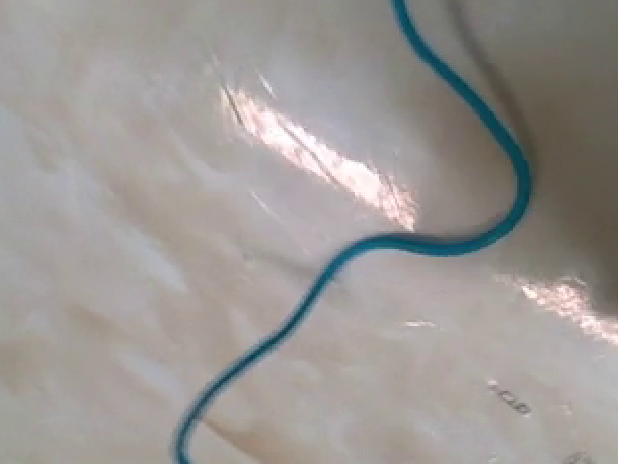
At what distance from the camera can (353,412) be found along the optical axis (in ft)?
0.465

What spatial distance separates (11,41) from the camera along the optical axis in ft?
0.475

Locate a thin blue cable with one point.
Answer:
(523,175)

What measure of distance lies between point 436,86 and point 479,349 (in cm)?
4.3

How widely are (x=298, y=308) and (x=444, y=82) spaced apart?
0.157 feet

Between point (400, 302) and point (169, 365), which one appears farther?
point (169, 365)

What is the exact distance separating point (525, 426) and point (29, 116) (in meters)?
0.104

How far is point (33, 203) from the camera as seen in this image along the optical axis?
157 millimetres

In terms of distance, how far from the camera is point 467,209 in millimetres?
119

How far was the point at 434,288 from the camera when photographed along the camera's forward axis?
0.126 meters

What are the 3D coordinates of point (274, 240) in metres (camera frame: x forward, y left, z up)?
(0.136, 0.006, -0.001)

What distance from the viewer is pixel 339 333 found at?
0.449 ft

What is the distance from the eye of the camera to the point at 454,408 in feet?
0.434

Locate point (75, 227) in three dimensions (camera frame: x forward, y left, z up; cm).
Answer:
(15.4, 4.4, 0.1)

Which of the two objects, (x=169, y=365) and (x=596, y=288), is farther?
(x=169, y=365)

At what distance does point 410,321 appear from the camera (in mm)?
130

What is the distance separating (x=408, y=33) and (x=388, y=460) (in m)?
0.075

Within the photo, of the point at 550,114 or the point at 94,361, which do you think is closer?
the point at 550,114
